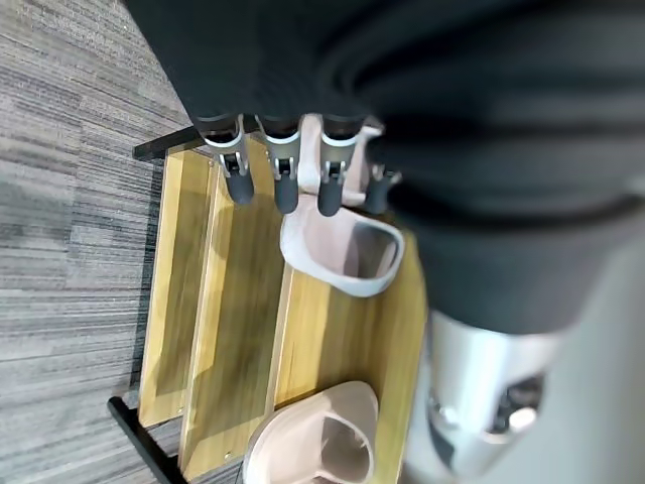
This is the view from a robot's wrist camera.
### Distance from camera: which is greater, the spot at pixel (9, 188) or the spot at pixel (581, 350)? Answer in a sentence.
The spot at pixel (9, 188) sits farther back.

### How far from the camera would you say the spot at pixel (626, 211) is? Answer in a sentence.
It's roughly 64 millimeters from the lens.

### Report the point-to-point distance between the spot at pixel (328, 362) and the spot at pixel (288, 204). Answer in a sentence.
My estimate is 291 millimeters.

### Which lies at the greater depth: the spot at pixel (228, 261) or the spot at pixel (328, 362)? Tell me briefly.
The spot at pixel (228, 261), I'd say.

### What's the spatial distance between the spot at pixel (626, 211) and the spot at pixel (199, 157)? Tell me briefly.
Somewhere around 613 millimeters.

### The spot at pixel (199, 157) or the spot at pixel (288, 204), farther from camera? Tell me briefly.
The spot at pixel (199, 157).

